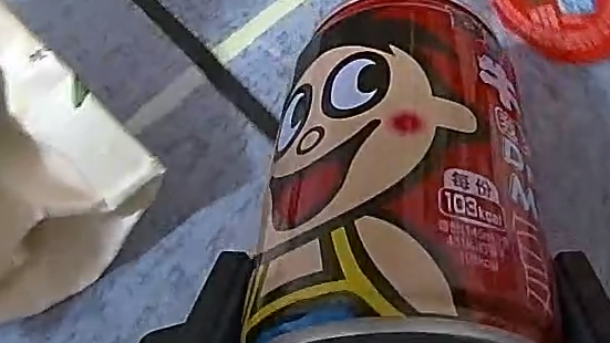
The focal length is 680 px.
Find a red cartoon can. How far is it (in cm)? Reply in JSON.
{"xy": [397, 324], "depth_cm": 8.9}
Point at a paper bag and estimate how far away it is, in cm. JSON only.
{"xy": [3, 219], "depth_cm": 15.2}
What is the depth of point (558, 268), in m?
0.114
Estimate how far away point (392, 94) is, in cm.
12.2
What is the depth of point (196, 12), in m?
0.222
